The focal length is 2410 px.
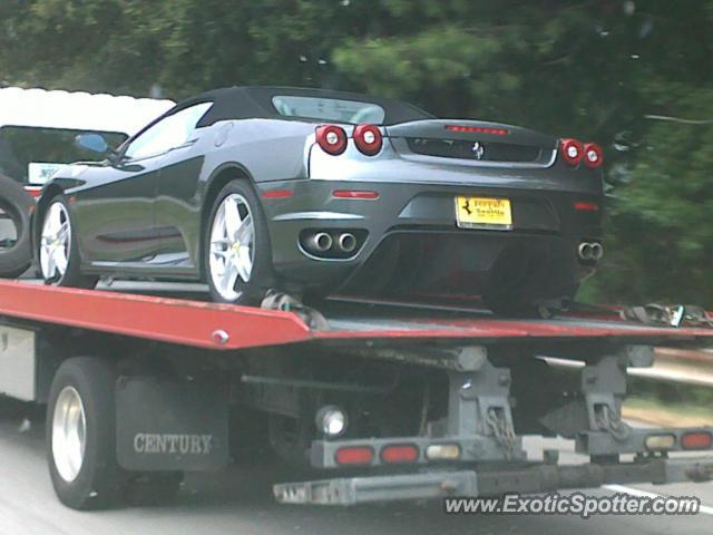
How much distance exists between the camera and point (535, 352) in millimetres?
12492

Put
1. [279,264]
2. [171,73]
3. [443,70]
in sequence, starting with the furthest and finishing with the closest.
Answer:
1. [171,73]
2. [443,70]
3. [279,264]

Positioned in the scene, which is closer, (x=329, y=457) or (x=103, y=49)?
(x=329, y=457)

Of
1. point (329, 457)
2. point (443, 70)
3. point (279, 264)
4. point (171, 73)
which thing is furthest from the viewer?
point (171, 73)

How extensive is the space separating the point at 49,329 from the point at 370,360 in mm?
3824

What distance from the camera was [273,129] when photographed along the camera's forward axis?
1319 cm

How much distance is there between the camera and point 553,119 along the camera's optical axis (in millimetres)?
25062

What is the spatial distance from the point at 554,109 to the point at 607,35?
4.56ft

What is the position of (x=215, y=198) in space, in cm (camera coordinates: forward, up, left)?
(1394, 40, 82)

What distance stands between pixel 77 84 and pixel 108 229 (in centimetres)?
1888

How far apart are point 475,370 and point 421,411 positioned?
48.9 inches

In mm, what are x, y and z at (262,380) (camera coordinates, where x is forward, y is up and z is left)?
(12172, -571, 476)

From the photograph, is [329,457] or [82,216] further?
[82,216]

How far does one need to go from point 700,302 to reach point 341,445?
45.0 ft

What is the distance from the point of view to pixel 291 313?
416 inches

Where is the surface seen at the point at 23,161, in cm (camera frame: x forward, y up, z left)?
(2137, 94, 295)

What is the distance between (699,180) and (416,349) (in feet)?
30.7

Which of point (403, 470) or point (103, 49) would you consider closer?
point (403, 470)

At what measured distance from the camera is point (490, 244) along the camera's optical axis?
12828 millimetres

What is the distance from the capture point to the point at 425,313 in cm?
1449

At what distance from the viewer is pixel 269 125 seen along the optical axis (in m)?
13.3

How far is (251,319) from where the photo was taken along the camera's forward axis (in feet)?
35.4

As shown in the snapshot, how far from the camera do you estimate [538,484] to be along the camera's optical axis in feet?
37.1
